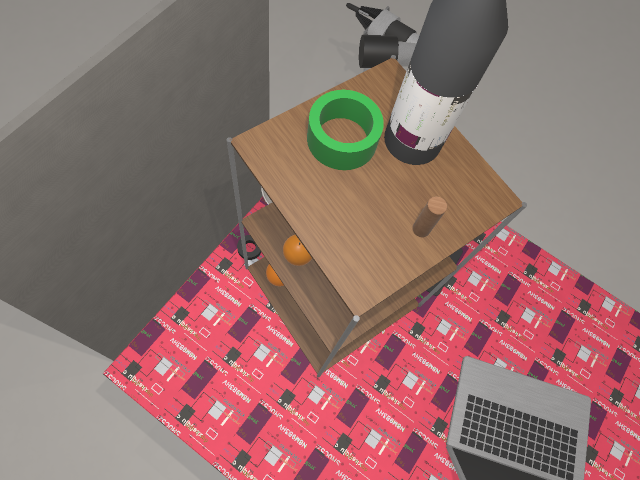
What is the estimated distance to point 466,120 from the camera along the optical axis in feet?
8.603

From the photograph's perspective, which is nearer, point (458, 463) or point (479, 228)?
point (479, 228)

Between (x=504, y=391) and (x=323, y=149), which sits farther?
(x=504, y=391)

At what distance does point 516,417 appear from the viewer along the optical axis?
45.54 inches

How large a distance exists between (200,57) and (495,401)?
1062 mm

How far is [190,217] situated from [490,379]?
105.5 cm

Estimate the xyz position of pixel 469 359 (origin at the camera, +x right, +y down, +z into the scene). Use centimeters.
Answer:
(35.8, 28.6, 119.9)

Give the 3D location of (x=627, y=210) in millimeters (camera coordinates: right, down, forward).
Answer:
(1536, -147, 2498)

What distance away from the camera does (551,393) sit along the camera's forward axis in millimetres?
1185

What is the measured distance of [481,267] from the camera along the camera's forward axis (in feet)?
4.287

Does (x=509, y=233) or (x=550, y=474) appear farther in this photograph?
(x=509, y=233)

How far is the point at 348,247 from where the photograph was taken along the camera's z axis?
679 millimetres

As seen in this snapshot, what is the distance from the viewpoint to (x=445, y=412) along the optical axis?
1.158m

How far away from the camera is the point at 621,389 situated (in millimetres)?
1216

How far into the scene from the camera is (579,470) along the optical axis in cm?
112.5

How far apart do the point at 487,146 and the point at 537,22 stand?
3.197 ft

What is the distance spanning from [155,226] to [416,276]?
1.044 metres
